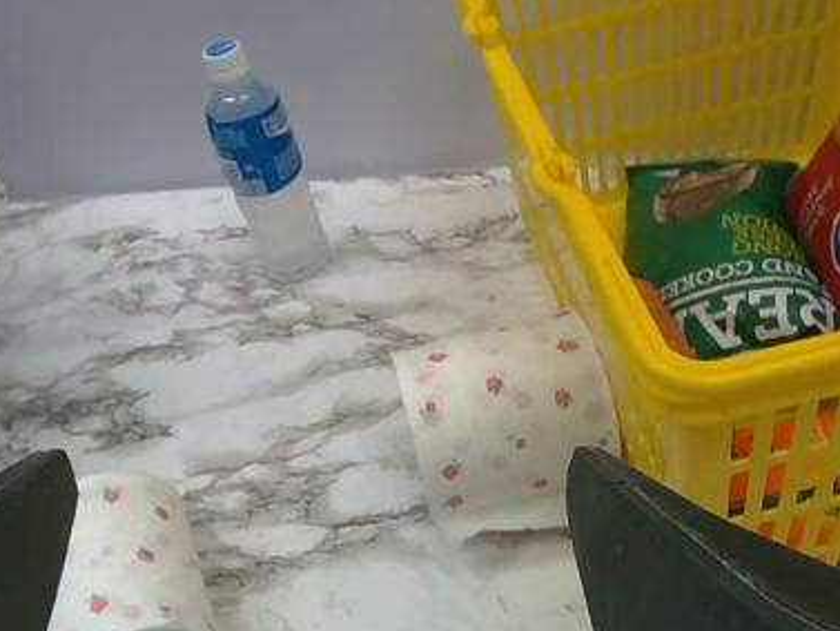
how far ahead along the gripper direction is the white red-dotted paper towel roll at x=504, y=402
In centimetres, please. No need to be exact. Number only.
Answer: 22
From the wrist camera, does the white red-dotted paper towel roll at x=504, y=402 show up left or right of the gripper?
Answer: right
